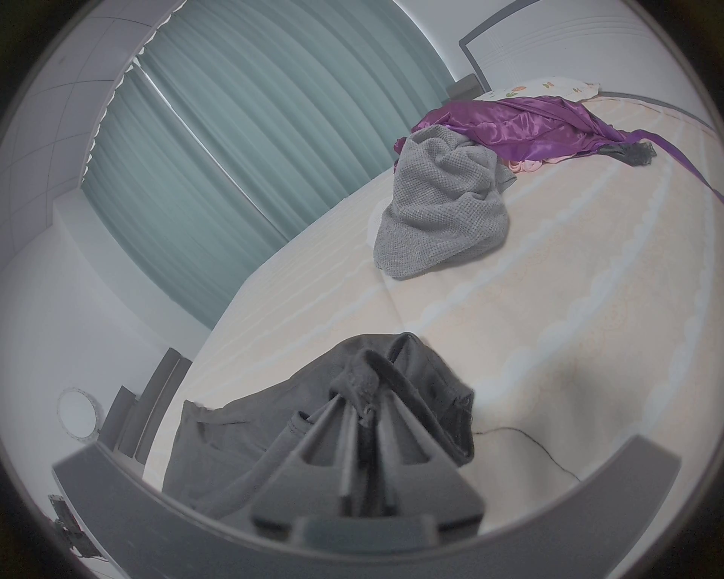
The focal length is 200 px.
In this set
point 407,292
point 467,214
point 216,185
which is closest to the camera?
point 467,214

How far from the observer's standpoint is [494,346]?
0.110m

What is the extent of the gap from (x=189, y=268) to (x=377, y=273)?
84.48 inches

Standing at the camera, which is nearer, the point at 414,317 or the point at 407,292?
the point at 414,317

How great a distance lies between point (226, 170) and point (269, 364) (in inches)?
61.07

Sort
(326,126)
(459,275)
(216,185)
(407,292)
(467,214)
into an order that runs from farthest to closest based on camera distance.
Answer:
(216,185) → (326,126) → (407,292) → (459,275) → (467,214)

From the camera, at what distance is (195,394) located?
0.388 metres

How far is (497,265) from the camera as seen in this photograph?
5.91 inches

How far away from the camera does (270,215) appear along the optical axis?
1354 mm

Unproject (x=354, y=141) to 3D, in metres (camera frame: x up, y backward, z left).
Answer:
(0.992, -1.111, 0.049)

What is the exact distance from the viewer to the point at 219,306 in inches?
71.75

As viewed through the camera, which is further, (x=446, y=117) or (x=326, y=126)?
(x=326, y=126)

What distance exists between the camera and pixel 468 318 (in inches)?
5.35

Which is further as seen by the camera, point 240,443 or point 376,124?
point 376,124

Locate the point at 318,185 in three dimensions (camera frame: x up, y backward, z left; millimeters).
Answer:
(740, -1270, 309)

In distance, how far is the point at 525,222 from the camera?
0.158 metres

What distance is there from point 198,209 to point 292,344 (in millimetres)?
1734

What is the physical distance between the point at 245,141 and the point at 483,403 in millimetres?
1680

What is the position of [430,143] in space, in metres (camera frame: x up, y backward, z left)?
(0.166, -0.183, -0.079)

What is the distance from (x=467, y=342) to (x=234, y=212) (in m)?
1.717

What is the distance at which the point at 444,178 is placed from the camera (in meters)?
0.171

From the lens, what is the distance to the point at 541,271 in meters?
0.118

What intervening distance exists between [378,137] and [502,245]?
1.360m
